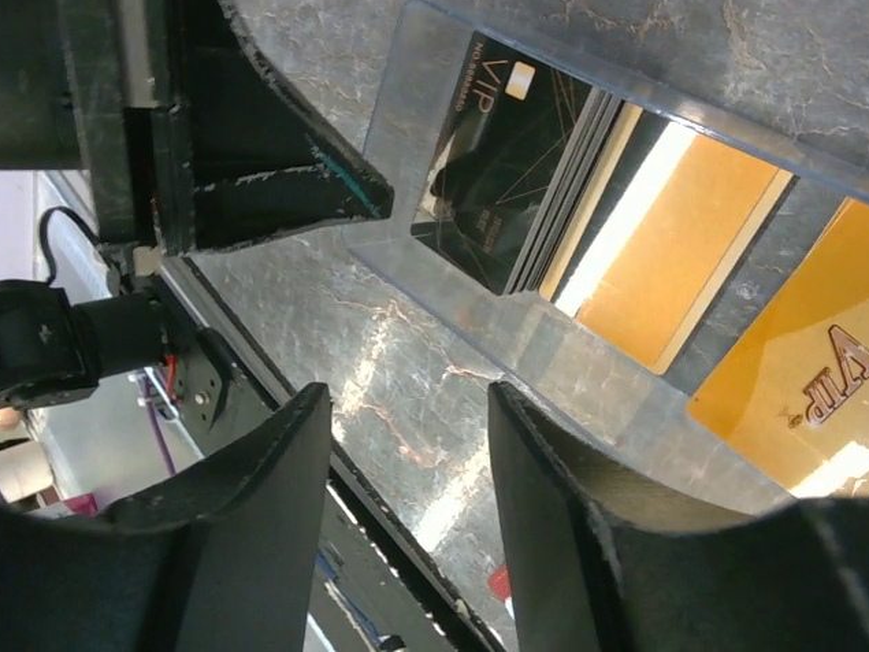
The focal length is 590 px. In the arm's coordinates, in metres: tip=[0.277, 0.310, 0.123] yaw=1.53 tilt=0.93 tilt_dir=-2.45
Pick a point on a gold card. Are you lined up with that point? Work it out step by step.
Gold card: at (850, 385)
Going straight down, the gripper lands at: (604, 317)
Offset right in the picture ≈ 0.081 m
Offset up in the picture ≈ -0.008 m
Picture right, in the arm's axes = (cos(yaw), sin(yaw)) = (cos(1.53), sin(1.53)) = (0.041, 0.999)
Picture up, in the arm's axes = (-sin(yaw), cos(yaw)) = (-0.999, 0.041)
Move = offset right × picture right + offset up × picture up = 0.081 × (0.041, 0.999) + (-0.008) × (-0.999, 0.041) = (0.011, 0.081) m
Target = tip + move = (0.277, 0.310) + (0.011, 0.081) = (0.288, 0.391) m
Distance to move = √(0.011² + 0.081²) = 0.082 m
Lined up (within 0.02 m)? 0.082 ≥ 0.02, so no
